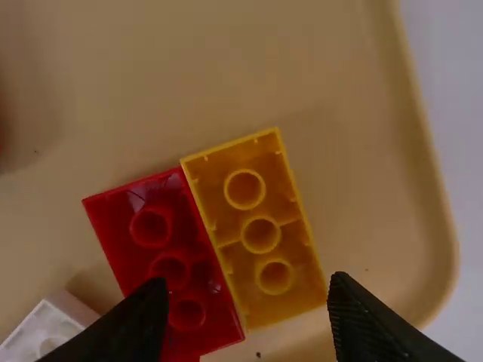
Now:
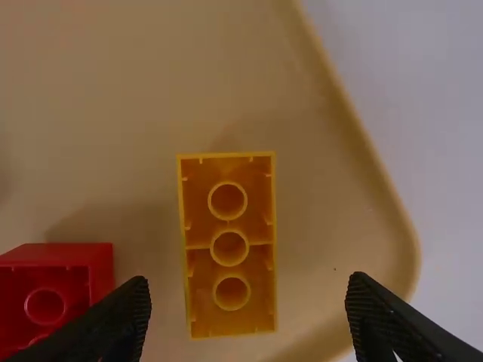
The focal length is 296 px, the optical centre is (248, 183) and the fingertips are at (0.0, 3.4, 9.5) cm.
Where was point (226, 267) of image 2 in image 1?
[262, 254]
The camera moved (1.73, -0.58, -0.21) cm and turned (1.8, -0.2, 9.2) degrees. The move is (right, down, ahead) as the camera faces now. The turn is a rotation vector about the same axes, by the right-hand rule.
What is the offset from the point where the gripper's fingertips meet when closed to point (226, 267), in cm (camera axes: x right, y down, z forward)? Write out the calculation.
In image 1: (262, 254)
Lens distortion: small
Corrected for the turn = (262, 254) rotated by (-1.8, 0.2, -9.2) degrees = (275, 261)
Shift in x = 275 - 226 = 49 px
Pixels from centre = 275 - 248 = 27 px
Depth = (focal length * move right - pixels from centre * move ahead) / shift = (296 * 1.73 - 27 * (-0.21)) / 49 = (512.08 - (-5.67)) / 49 = 517.75 / 49 = 10.6 cm
Right of the camera = (x - centre x) * depth / focal length = (226 - 248) * 10.6 / 296 = -0.8 cm
Down from the camera = (y - centre y) * depth / focal length = (267 - 183) * 10.6 / 296 = 3.0 cm
From the fingertips = (right, down, depth) - fingertips = (-0.8, 3.0, 10.6) - (0.0, 3.4, 9.5) = (-0.8, -0.4, 1.1) cm
Between the fingers? maybe
